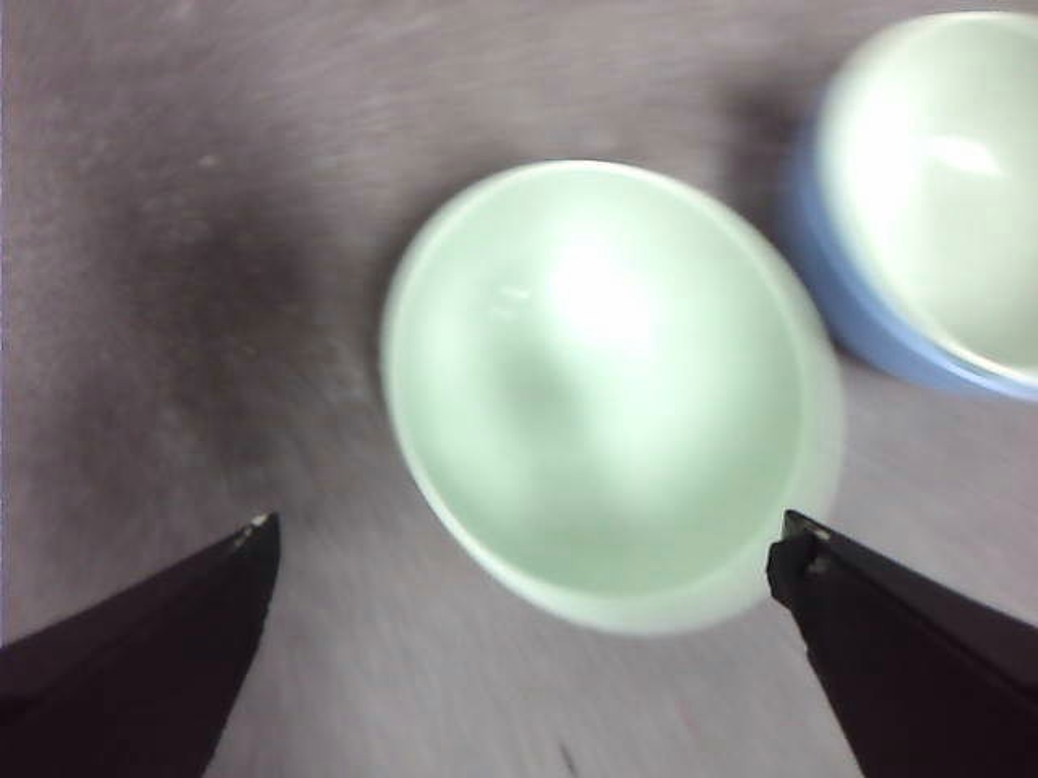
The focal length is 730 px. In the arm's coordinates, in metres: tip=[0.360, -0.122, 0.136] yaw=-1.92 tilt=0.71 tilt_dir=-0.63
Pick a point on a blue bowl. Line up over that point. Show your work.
Blue bowl: at (844, 310)
Spot straight below the gripper: (448, 583)
Offset right in the picture ≈ 0.140 m
Offset up in the picture ≈ 0.096 m
Picture right, in the arm's axes = (cos(yaw), sin(yaw)) = (cos(-1.92), sin(-1.92)) = (-0.342, -0.940)
Picture up, in the arm's axes = (-sin(yaw), cos(yaw)) = (0.940, -0.342)
Move = offset right × picture right + offset up × picture up = 0.140 × (-0.342, -0.940) + 0.096 × (0.940, -0.342) = (0.042, -0.164) m
Target = tip + move = (0.360, -0.122) + (0.042, -0.164) = (0.402, -0.286) m
Length of the move = √(0.042² + (-0.164)²) = 0.169 m
Lined up to begin with (within 0.02 m)? 0.169 ≥ 0.02, so no
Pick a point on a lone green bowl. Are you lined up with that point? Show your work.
Lone green bowl: at (609, 391)
Spot straight below the gripper: (448, 583)
Offset right in the picture ≈ 0.055 m
Offset up in the picture ≈ 0.067 m
Picture right, in the arm's axes = (cos(yaw), sin(yaw)) = (cos(-1.92), sin(-1.92)) = (-0.342, -0.940)
Picture up, in the arm's axes = (-sin(yaw), cos(yaw)) = (0.940, -0.342)
Move = offset right × picture right + offset up × picture up = 0.055 × (-0.342, -0.940) + 0.067 × (0.940, -0.342) = (0.044, -0.075) m
Target = tip + move = (0.360, -0.122) + (0.044, -0.075) = (0.404, -0.197) m
Length of the move = √(0.044² + (-0.075)²) = 0.087 m
Lined up (within 0.02 m)? 0.087 ≥ 0.02, so no
